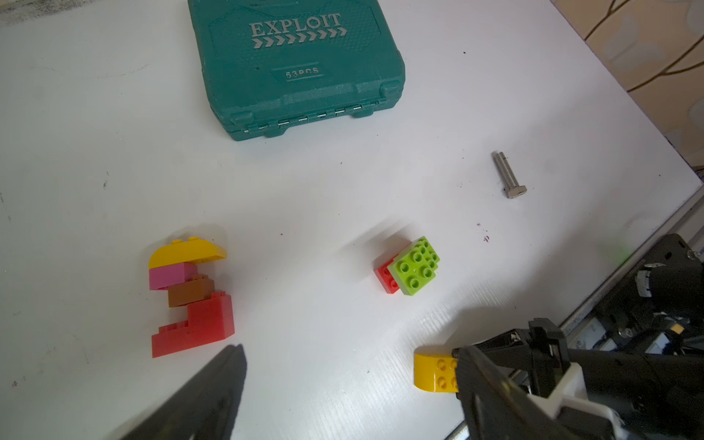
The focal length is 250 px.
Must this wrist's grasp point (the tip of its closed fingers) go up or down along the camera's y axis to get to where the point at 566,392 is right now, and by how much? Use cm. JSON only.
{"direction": "down", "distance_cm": 6.2}

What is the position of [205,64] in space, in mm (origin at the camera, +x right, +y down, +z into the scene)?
(-165, -165, 278)

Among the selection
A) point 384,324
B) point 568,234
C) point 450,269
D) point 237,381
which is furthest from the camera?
point 568,234

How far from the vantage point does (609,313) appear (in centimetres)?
32.0

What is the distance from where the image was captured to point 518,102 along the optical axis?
1.294ft

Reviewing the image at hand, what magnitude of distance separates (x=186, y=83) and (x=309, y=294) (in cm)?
30.6

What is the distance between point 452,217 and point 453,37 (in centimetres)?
29.5

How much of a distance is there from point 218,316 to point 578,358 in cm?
33.8

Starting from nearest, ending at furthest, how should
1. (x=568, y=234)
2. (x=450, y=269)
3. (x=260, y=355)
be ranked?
(x=260, y=355)
(x=450, y=269)
(x=568, y=234)

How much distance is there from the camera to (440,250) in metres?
0.317

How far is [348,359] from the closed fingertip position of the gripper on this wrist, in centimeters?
20.1

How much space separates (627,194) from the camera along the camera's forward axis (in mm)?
381

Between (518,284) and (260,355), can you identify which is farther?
(518,284)

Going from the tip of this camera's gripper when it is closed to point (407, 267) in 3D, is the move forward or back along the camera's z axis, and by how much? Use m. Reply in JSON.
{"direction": "forward", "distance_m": 0.150}

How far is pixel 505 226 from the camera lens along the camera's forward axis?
1.110 ft

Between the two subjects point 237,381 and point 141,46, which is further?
point 141,46

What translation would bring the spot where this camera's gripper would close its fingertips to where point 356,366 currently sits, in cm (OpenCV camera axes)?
(0.6, 10.2, 17.6)

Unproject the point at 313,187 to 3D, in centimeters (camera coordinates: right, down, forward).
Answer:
(-4.8, -3.9, 31.4)

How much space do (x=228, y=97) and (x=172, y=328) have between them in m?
0.230

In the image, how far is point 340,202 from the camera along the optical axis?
0.314 m

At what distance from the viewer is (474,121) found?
0.373 m

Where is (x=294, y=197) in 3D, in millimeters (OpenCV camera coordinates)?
(-71, -26, 307)

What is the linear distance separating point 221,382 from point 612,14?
786 mm

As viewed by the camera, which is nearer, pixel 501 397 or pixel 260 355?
pixel 501 397

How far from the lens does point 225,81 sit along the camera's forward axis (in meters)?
0.275

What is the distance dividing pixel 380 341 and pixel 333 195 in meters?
0.172

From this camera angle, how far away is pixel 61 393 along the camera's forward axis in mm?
232
